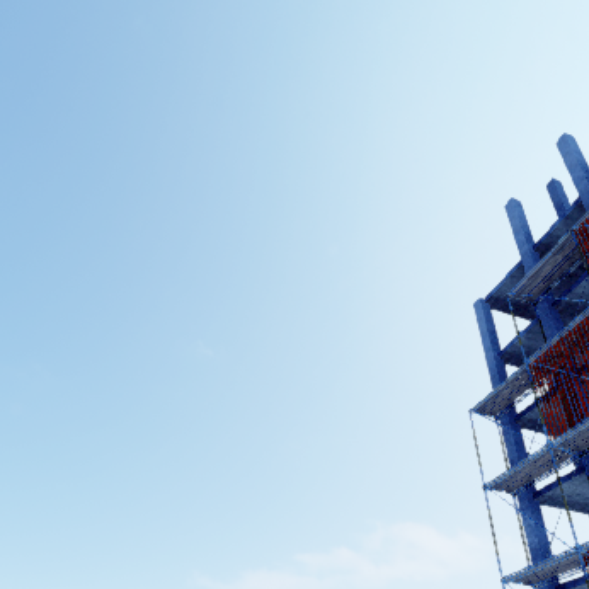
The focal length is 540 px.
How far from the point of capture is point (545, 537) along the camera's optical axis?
21740mm

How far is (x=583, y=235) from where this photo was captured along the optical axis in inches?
884

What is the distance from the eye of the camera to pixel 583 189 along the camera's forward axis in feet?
86.6

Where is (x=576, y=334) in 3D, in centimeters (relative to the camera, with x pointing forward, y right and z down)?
(2091, 1071, 173)

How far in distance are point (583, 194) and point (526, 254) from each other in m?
3.76

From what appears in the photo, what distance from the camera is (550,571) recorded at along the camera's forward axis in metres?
19.0

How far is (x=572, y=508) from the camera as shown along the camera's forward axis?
76.7 ft

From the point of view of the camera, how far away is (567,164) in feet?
92.2

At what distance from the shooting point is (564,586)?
19.8 m

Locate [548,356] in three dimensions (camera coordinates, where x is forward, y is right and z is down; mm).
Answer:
(21882, 10209, 2699)

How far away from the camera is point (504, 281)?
3036 centimetres

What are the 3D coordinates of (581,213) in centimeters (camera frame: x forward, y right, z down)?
(2724, 1364, -348)

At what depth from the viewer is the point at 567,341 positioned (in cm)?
2120
